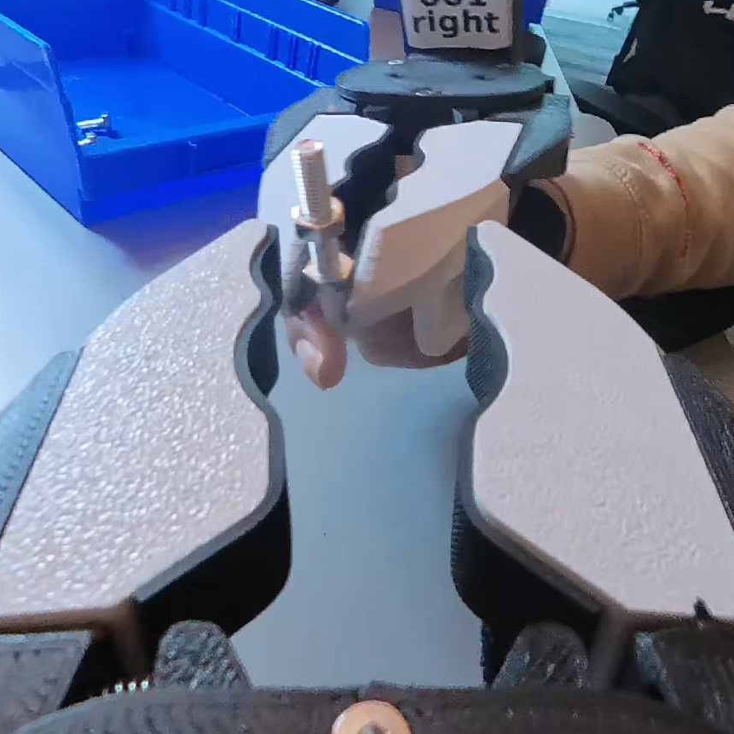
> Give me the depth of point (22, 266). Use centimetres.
The camera is 34.3 centimeters from point (22, 266).
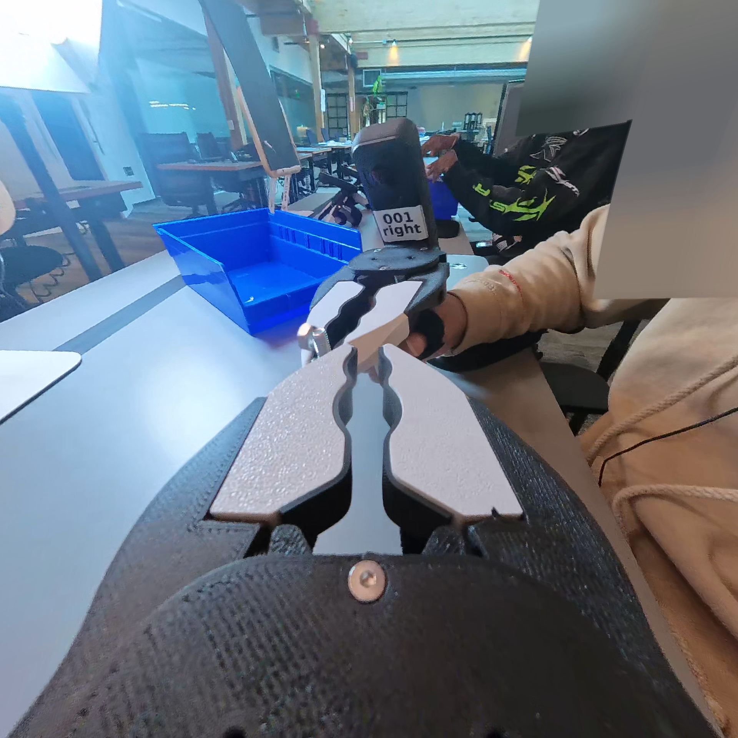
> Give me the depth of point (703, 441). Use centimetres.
The camera is 19.7 centimeters from point (703, 441).
